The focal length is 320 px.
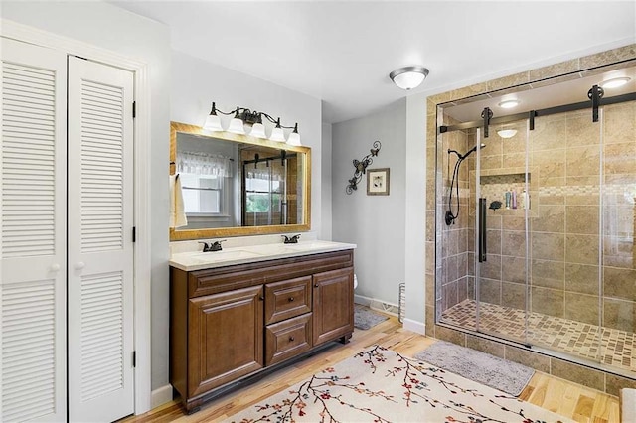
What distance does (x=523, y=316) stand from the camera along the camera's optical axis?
11.1 feet

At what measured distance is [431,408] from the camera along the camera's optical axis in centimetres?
209

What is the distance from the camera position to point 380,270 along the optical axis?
4141 mm

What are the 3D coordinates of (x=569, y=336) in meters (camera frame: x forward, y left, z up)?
(3.02, -2.35, -1.17)

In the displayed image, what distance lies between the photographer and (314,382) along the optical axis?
2.38 m

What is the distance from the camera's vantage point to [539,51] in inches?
94.9

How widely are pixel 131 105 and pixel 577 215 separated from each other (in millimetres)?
4039

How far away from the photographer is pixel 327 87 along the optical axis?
3.21 meters

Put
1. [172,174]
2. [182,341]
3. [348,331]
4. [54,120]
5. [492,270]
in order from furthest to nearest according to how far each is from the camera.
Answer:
[492,270]
[348,331]
[172,174]
[182,341]
[54,120]

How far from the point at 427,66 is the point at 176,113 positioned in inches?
81.2

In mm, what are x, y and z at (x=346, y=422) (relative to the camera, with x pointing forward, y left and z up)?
(1945, -170, -1269)

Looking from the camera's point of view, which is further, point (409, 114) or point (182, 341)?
point (409, 114)

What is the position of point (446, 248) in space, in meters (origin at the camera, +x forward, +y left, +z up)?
(3.47, -1.38, -0.40)

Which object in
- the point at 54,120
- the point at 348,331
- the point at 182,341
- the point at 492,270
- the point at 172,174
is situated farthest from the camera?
the point at 492,270

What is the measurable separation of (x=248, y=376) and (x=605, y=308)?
336 cm

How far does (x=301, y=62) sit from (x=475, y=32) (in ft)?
4.18

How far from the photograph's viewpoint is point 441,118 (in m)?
3.27

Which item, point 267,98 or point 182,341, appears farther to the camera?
point 267,98

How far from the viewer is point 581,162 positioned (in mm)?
3256

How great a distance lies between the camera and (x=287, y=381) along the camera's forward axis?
7.89 ft

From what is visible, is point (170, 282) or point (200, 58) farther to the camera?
point (200, 58)

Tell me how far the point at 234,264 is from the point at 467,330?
91.2 inches

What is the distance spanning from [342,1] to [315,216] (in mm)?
2116
